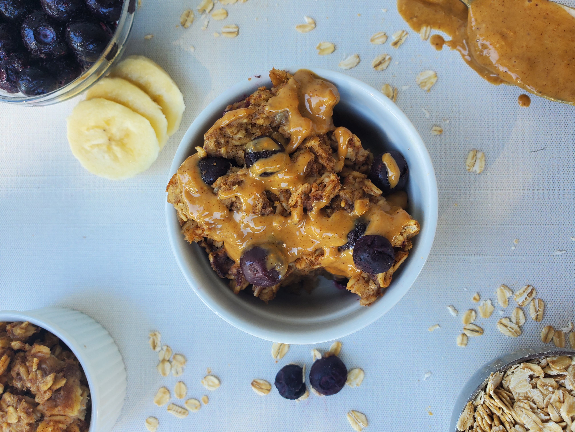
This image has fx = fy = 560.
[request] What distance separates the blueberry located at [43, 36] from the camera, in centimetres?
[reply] 19.2 cm
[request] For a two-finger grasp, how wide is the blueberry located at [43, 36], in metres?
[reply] 0.014 m
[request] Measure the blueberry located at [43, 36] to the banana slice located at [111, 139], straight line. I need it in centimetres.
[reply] 4.1 cm
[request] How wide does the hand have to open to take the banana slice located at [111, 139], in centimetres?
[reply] 3.5 cm
